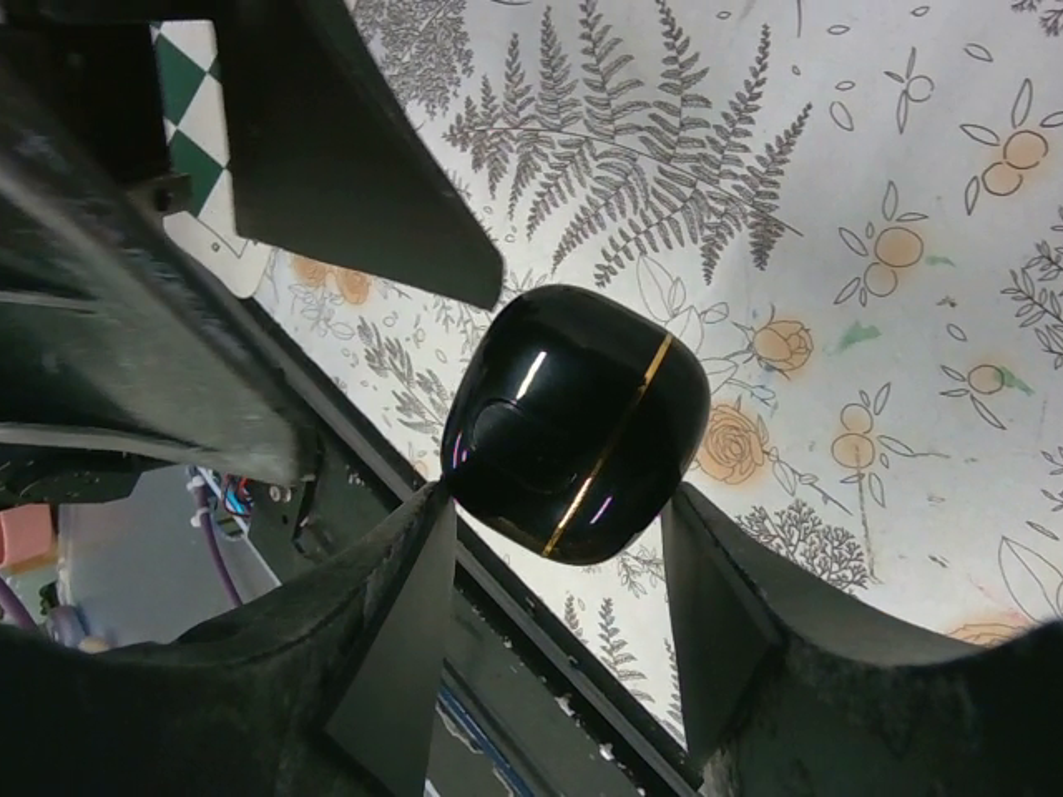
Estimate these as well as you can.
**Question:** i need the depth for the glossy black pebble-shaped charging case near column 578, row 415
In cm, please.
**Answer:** 12.4 centimeters

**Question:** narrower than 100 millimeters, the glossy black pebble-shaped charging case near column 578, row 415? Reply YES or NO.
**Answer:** YES

